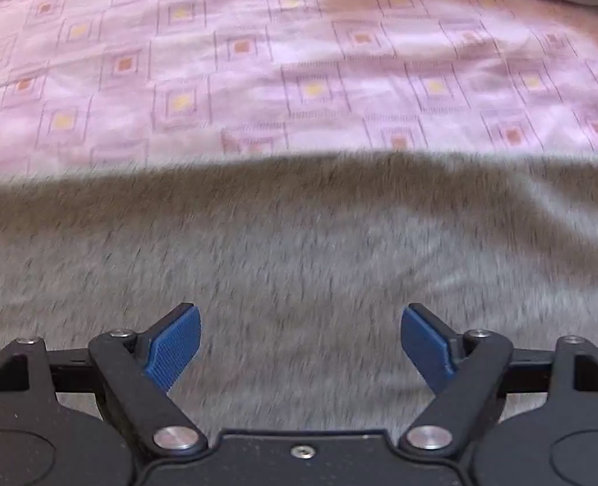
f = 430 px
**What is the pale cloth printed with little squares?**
A patterned bedsheet

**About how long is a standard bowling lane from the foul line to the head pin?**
A standard bowling lane is about 60 feet, or roughly 18 metres, from the foul line to the head pin.

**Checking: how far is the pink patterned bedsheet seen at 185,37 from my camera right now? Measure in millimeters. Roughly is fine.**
262 mm

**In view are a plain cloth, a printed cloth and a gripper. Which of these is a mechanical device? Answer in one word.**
Gripper

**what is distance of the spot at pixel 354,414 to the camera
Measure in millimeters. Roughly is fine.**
181 mm

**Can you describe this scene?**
A plain grey cloth is spread over a pink sheet with a printed pattern. A black gripper with blue pads on its two fingers reaches in from the bottom of the photo. Nothing is held between the fingers.

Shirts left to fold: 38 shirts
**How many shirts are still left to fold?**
There are 38 shirts left to fold.

